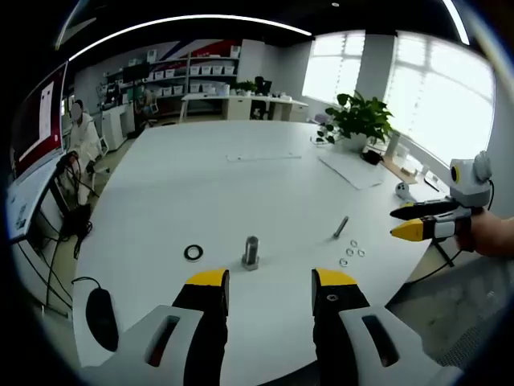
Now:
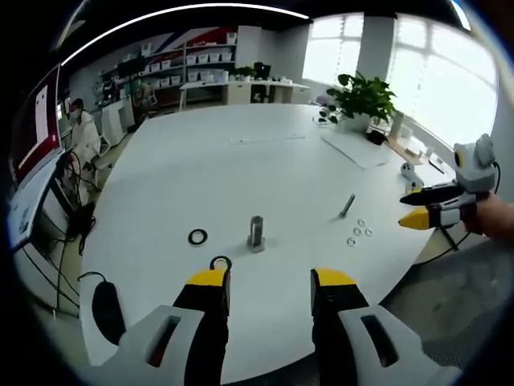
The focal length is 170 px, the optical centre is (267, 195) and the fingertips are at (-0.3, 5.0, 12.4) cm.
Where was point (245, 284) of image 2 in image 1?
[241, 298]
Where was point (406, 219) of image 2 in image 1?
[399, 229]
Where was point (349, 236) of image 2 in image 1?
[342, 256]
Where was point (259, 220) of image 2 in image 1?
[254, 240]
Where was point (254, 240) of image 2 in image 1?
[248, 259]
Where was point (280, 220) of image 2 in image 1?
[275, 239]
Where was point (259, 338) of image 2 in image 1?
[255, 349]
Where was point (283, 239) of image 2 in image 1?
[277, 257]
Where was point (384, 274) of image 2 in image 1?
[375, 292]
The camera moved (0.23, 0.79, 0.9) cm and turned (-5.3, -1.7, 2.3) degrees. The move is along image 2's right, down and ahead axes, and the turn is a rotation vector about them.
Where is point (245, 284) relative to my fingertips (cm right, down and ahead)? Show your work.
In image 1: (241, 298)
Lens distortion: too large to triangulate
Depth by eye ≈ 22.8 cm
Right of the camera ≈ -3.3 cm
Down from the camera ≈ 13.2 cm
Offset = (right, down, depth) − fingertips = (-3.3, 13.2, 22.8) − (-0.3, 5.0, 12.4) = (-3.0, 8.2, 10.4) cm
If I closed now, would that point be between the fingertips? no
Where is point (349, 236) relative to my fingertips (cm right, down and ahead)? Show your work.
In image 1: (342, 256)
Lens distortion: too large to triangulate
Depth by eye ≈ 30.6 cm
Right of the camera ≈ 16.4 cm
Down from the camera ≈ 8.1 cm
Offset = (right, down, depth) − fingertips = (16.4, 8.1, 30.6) − (-0.3, 5.0, 12.4) = (16.7, 3.1, 18.2) cm
If I closed now, would that point be between the fingertips? no
